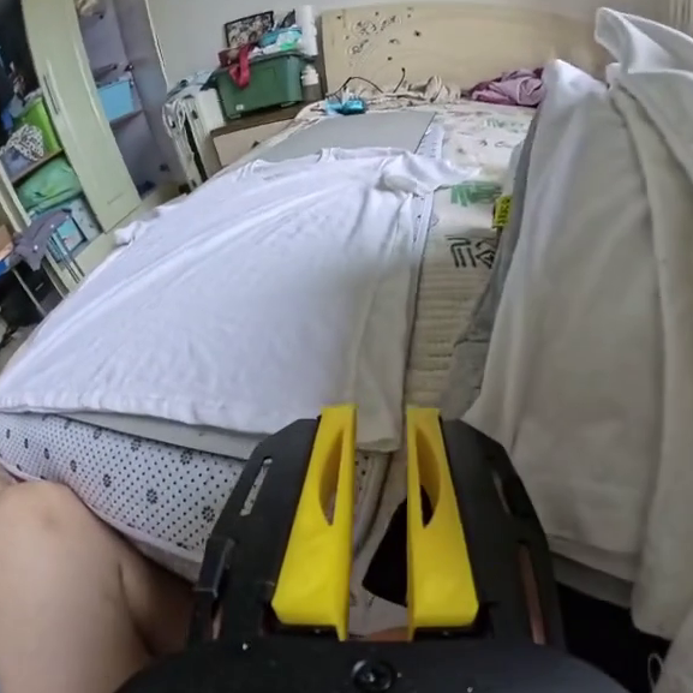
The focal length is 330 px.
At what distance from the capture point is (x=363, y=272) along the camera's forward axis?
42.0 cm

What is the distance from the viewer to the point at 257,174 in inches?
33.73

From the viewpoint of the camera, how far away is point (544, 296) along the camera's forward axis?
0.150 m

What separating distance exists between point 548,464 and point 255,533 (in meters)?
0.120

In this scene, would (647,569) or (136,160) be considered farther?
(136,160)

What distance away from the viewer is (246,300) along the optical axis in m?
0.413

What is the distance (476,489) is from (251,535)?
57mm

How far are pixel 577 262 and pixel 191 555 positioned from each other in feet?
1.145

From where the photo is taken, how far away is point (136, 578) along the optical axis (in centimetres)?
27.4

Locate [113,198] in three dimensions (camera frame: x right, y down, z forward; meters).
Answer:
(-2.037, -1.376, 2.497)

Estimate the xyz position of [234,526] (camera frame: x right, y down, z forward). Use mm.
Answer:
(-28, 41, 70)

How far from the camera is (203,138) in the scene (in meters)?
2.205

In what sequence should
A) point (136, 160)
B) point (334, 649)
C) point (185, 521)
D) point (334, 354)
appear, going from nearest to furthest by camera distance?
point (334, 649) → point (185, 521) → point (334, 354) → point (136, 160)

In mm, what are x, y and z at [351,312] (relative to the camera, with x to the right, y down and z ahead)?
(5, -37, 367)

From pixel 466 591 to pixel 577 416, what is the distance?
10.0 cm

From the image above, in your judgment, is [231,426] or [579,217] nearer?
[579,217]

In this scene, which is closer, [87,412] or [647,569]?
[647,569]

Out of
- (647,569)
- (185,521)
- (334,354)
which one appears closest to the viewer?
(647,569)

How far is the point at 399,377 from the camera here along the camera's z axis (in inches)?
11.75

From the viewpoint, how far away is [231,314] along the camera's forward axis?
1.309 feet

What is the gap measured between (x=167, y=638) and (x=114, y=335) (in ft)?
1.308

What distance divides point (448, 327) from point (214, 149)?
264.0cm

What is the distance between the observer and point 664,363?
0.091 metres
